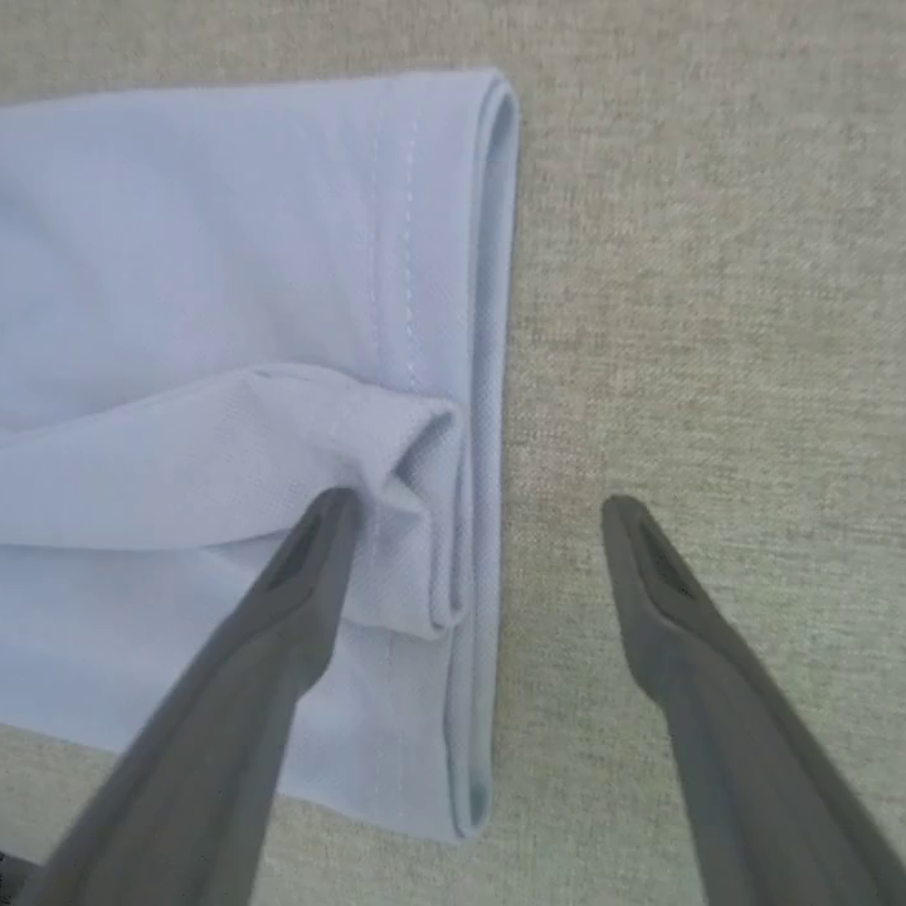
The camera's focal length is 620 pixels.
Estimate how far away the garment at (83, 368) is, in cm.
14.3
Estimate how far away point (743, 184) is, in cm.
10.2
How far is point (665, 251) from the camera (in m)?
0.106
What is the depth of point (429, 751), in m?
0.121
